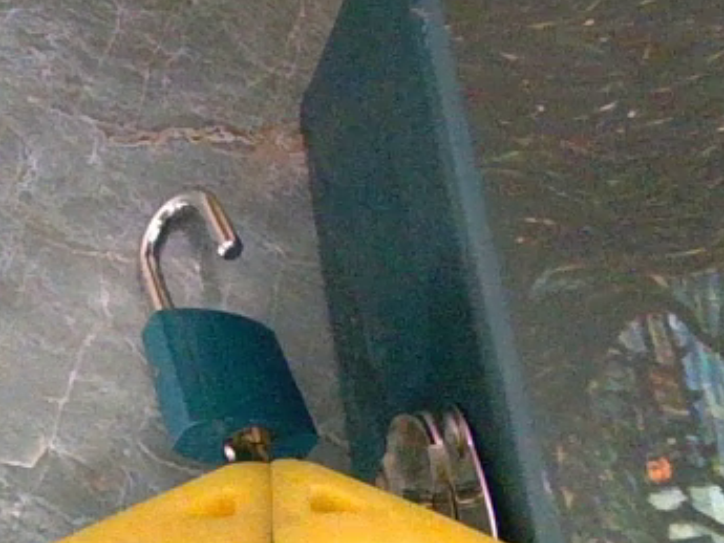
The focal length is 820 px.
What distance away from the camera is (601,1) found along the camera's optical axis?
97mm

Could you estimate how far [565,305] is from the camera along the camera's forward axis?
86mm

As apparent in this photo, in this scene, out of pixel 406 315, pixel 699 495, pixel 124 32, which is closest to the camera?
pixel 699 495

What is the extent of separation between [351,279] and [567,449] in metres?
0.060

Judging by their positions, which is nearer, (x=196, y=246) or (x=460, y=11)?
(x=460, y=11)

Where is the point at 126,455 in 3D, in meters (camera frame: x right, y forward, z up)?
(-0.041, 0.143, -0.032)

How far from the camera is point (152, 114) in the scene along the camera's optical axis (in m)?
0.158

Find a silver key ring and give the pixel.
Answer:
[445, 472]

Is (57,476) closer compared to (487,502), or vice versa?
(487,502)

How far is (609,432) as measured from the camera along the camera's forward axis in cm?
8.4

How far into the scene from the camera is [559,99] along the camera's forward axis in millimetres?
92

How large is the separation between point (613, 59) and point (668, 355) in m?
0.034

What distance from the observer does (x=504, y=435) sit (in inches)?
3.27

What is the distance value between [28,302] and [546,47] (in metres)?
0.101

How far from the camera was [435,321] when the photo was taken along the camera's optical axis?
97 millimetres

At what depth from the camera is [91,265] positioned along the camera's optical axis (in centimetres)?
14.9

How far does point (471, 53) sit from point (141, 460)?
9.2 cm

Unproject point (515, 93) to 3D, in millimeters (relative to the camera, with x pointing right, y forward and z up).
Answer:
(17, 91, 20)
